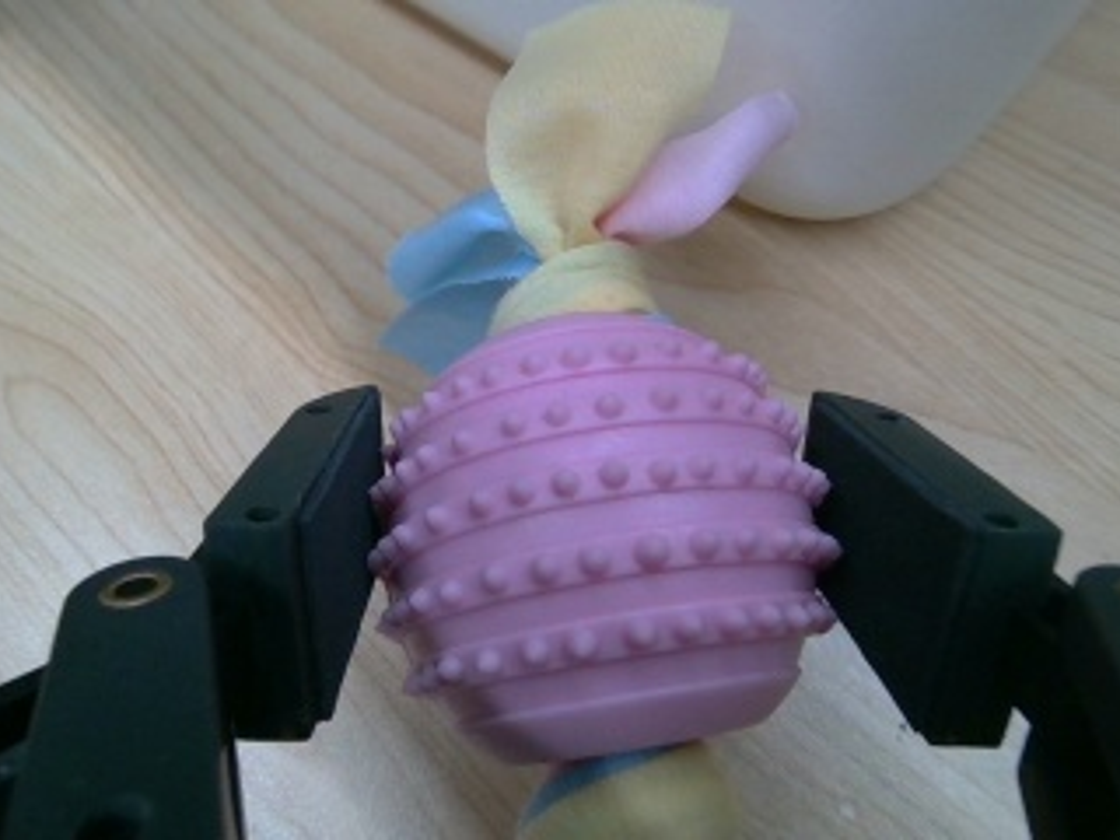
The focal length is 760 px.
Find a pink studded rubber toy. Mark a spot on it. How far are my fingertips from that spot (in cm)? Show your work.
Where the fingertips would meet: at (591, 464), depth ≈ 11.2 cm
Pink studded rubber toy: at (600, 551), depth ≈ 6.9 cm
Ahead = object depth - fingertip depth = 6.9 - 11.2 = -4.3 cm
Right of the fingertips ≈ -0.3 cm
Down from the fingertips ≈ 0.5 cm
Distance = √(ahead² + right² + down²) = √((-4.3)² + (-0.3)² + 0.5²) = 4.3 cm
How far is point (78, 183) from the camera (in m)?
0.183
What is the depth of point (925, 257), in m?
0.168
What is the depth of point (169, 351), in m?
0.163
